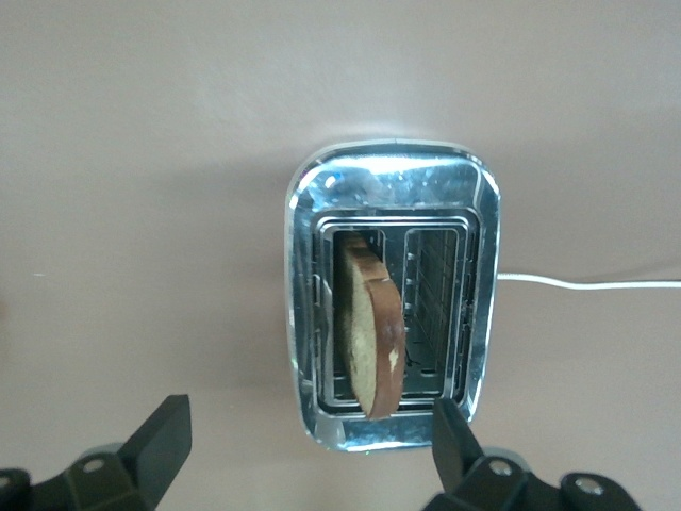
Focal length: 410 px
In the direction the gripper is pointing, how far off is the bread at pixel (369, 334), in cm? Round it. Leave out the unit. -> 10
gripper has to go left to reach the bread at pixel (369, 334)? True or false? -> false
